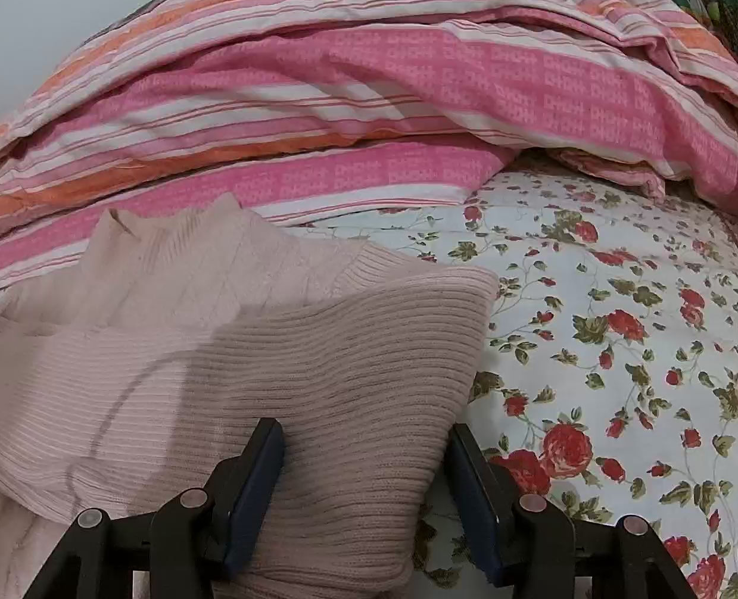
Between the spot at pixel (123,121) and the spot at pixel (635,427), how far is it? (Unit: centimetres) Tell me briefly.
I get 42.1cm.

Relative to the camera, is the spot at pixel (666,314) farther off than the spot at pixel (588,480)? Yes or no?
Yes

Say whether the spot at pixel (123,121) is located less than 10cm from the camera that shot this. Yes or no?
No

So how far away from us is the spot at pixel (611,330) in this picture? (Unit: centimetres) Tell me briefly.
It's 14.5cm away.

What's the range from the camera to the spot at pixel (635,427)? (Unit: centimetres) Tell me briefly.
I'd say 10.4cm.

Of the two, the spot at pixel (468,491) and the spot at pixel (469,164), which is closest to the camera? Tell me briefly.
the spot at pixel (468,491)

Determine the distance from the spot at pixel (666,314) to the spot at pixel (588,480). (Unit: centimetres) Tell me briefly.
It's about 11.7cm.

